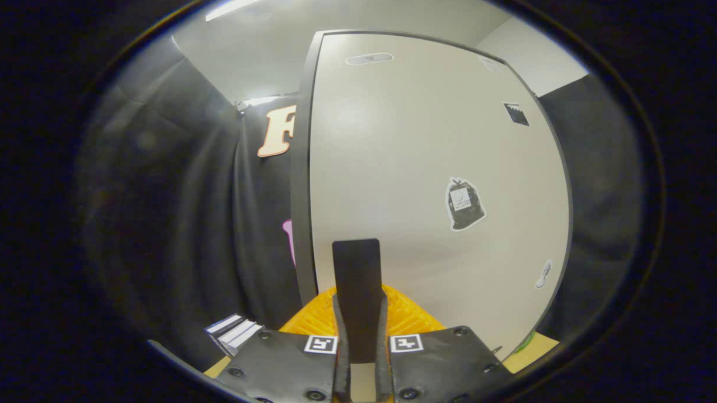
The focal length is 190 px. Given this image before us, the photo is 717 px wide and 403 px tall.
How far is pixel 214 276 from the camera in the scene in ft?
1.967

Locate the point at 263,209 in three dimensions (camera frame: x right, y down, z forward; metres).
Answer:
(-0.434, 0.039, 0.803)

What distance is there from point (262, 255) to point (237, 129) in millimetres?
758

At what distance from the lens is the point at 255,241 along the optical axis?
2.605 ft

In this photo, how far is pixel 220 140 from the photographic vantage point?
68.9 cm

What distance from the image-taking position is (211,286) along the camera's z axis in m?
0.554

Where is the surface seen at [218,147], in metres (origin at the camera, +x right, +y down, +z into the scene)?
(-0.648, -0.289, 0.681)

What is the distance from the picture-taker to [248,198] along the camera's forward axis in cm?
80.9

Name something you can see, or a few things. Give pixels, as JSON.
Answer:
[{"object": "shoe cabinet door", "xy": [435, 181]}, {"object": "black bag-shaped sticker", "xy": [465, 204]}, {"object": "small white striped box", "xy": [234, 333]}, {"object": "small oval plate", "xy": [369, 59]}, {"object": "small dark square sticker", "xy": [516, 113]}]

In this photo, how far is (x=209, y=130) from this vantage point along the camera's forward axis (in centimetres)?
59.1

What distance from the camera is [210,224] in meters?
0.643

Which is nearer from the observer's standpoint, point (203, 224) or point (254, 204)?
point (203, 224)

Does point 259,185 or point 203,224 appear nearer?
point 203,224

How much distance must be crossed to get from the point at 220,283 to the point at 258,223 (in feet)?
1.268

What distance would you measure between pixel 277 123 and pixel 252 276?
2.854 feet

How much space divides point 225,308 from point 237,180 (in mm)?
722

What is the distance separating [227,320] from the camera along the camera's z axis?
0.330 m
